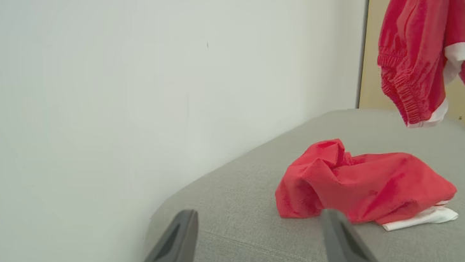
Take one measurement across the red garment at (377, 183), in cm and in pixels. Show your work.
Real size ≈ 22.2 cm
Opposite edges: (283, 176), (455, 189)
Apparent size = √((455 − 283)² + (189 − 176)²) = 172 px
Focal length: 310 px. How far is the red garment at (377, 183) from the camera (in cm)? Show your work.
Depth = focal length × real size ÷ apparent size = 310 × 22.2 ÷ 172 = 40.0 cm
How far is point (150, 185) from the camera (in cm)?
56.4
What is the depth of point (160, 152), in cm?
56.8
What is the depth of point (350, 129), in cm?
97.6
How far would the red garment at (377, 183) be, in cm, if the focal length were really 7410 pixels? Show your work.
Depth = focal length × real size ÷ apparent size = 7410 × 22.2 ÷ 172 = 956.4 cm
